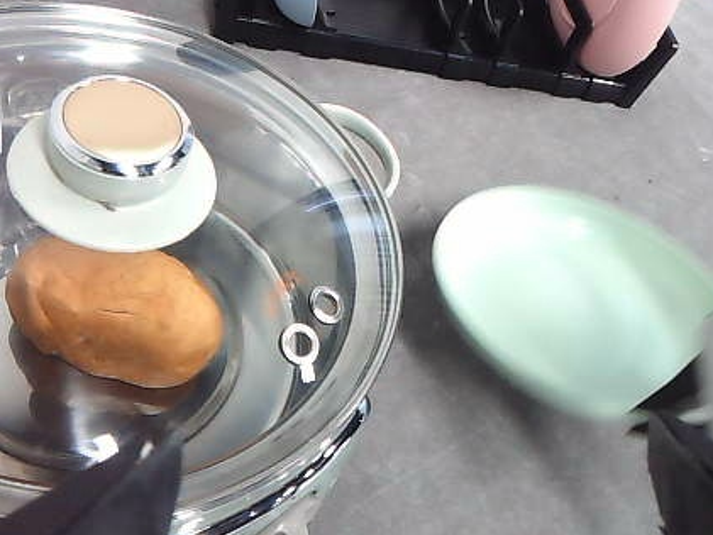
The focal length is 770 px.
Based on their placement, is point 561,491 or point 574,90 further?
point 574,90

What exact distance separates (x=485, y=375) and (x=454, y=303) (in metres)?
0.059

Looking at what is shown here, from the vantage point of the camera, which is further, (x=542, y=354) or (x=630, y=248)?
(x=630, y=248)

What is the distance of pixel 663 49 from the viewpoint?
0.679 metres

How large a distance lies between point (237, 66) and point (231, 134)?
0.117 ft

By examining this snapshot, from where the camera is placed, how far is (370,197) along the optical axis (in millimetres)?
377

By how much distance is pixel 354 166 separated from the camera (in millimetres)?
387

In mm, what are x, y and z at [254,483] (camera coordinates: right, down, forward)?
(-36, 78, 285)

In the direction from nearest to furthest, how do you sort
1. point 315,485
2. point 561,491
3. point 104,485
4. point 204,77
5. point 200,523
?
point 104,485 → point 200,523 → point 315,485 → point 204,77 → point 561,491

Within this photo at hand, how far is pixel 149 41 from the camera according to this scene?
1.258ft

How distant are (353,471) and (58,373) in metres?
0.165

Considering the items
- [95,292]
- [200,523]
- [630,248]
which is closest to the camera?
[200,523]

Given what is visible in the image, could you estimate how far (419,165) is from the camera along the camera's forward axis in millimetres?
601

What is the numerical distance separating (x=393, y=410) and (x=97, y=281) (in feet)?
0.669

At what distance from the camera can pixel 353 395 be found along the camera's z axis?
0.311m

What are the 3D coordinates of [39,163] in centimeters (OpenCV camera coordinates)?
(-11.0, -3.7, 28.2)

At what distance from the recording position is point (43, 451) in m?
0.358

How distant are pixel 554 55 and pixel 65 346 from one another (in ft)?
1.737

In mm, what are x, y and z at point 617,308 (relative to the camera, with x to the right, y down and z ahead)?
(187, 30, 538)

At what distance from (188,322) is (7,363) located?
93mm

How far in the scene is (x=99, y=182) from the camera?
269 millimetres

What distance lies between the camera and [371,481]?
0.442 meters

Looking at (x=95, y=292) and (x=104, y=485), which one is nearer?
(x=104, y=485)
